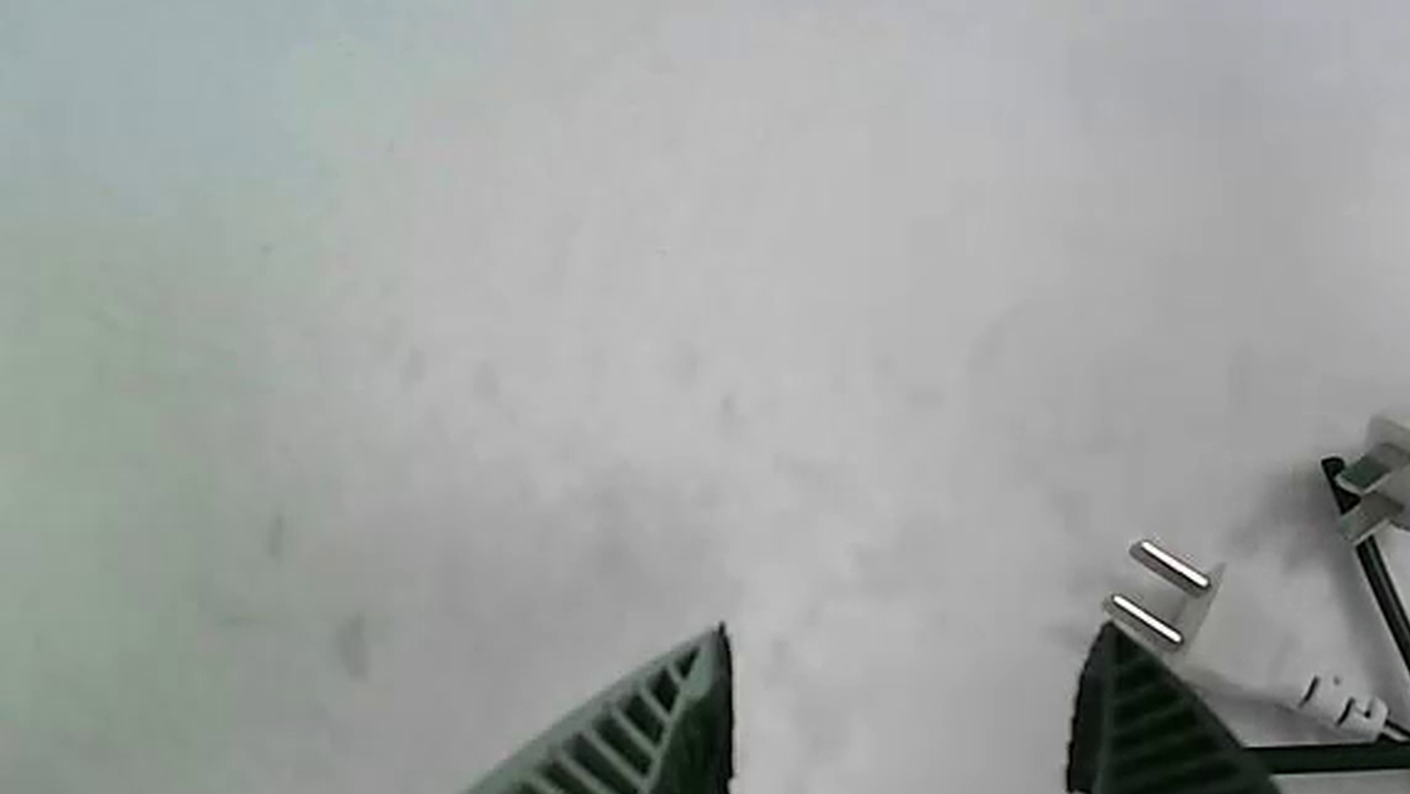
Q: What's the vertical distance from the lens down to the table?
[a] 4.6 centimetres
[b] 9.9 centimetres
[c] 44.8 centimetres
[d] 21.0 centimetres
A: d
